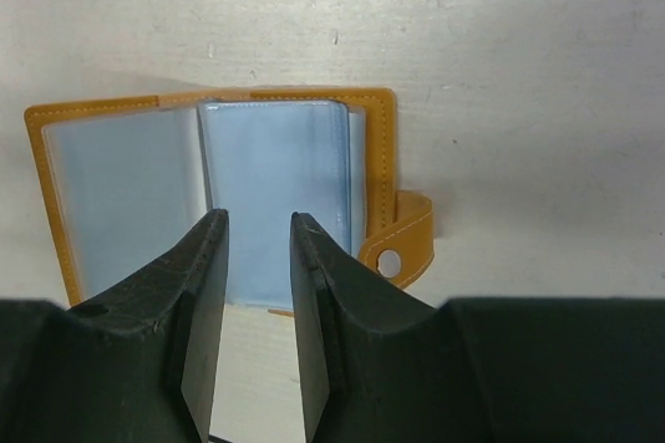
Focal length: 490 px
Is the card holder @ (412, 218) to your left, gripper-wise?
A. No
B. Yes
A. No

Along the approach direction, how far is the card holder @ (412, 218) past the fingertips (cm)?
1.6 cm.

